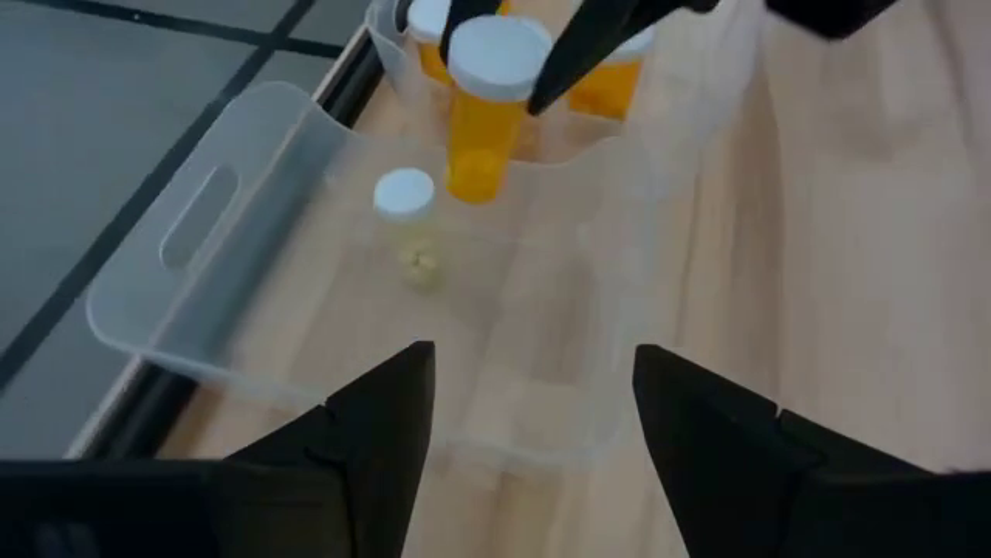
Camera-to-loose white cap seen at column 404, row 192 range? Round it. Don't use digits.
twenty-two centimetres
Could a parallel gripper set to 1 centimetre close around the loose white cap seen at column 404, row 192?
no
